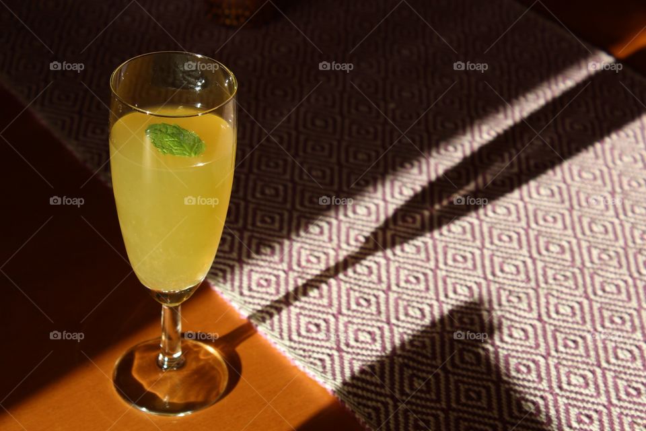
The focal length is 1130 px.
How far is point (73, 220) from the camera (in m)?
0.67
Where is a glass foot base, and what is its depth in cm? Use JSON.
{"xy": [170, 383], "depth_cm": 59.6}
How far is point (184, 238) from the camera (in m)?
0.55
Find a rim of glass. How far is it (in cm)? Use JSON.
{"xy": [186, 52], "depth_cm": 54.2}
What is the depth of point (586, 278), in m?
0.69
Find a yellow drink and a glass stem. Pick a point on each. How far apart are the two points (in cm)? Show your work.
Yellow drink: at (171, 196), depth ≈ 52.6 cm
Glass stem: at (171, 339), depth ≈ 59.8 cm
Difference in the image plane ≈ 7.4 cm
Depth difference = 59.8 - 52.6 = 7.2 cm
Distance = √(difference in the image plane² + depth difference²) = √(7.4² + 7.2²) = 10.3 cm
